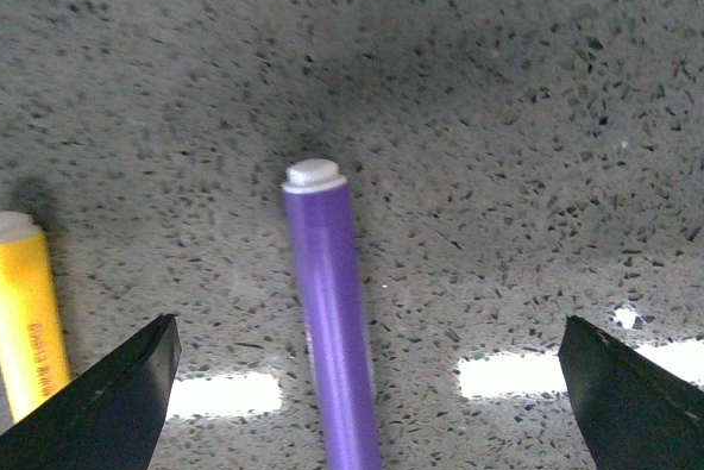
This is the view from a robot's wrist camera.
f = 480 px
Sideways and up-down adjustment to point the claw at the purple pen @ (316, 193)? Left 10 mm and up 21 mm.
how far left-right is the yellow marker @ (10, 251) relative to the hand Left 91 mm.
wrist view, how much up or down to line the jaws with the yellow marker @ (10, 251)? Up 4 mm.
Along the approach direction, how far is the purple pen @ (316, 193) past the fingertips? 26 mm.
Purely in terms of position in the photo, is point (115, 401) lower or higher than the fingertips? Lower.
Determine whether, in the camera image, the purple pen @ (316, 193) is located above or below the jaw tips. Above.
